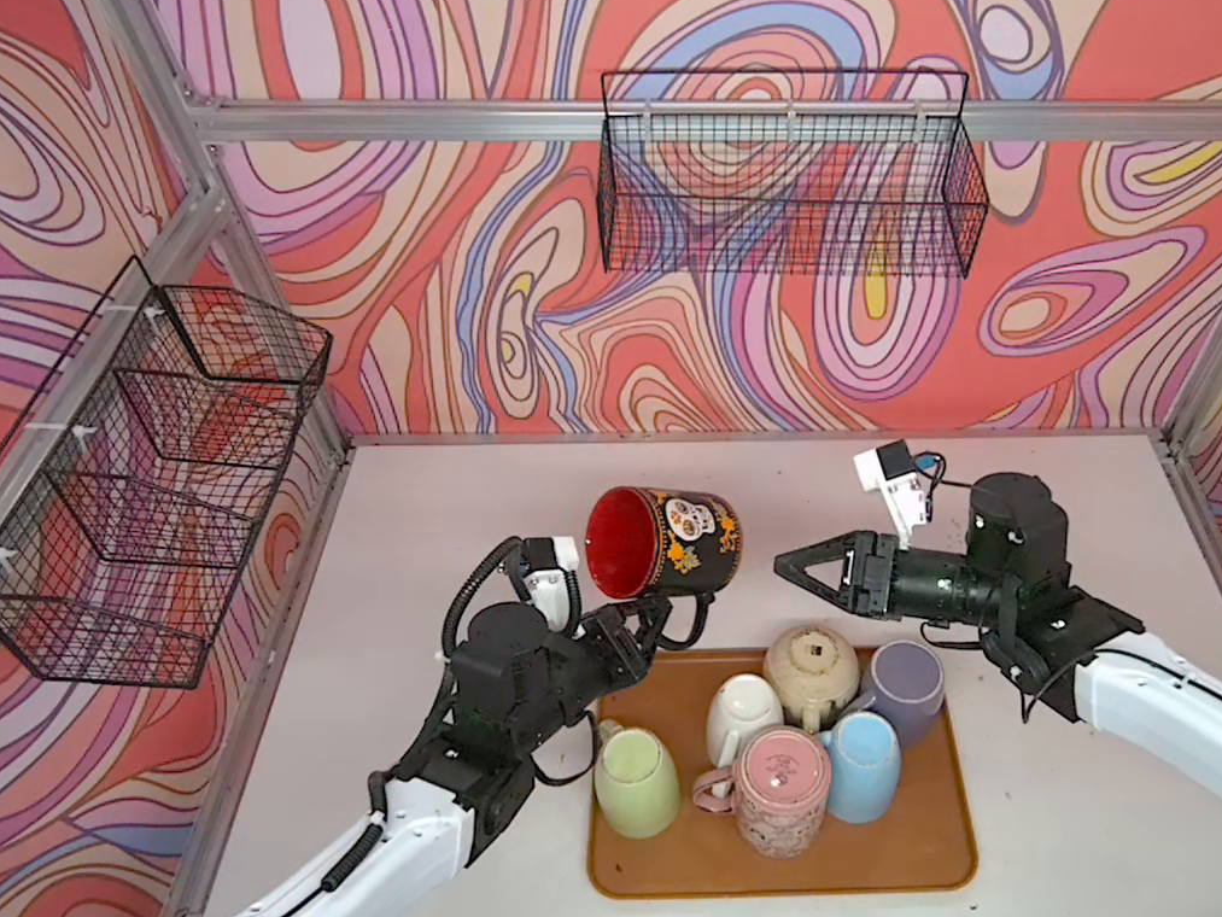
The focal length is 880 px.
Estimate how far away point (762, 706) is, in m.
0.859
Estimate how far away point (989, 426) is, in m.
1.270
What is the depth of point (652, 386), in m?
1.205
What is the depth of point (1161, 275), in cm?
108.9
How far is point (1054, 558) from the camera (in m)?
0.634
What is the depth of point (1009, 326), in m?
1.145
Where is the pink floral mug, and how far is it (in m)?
(778, 778), 0.798 m
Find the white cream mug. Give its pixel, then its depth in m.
(736, 708), 0.853 m
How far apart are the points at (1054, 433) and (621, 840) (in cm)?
83.6
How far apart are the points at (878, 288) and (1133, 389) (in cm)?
41.0
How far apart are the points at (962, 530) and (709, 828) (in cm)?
50.0
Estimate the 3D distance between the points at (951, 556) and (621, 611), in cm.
27.7
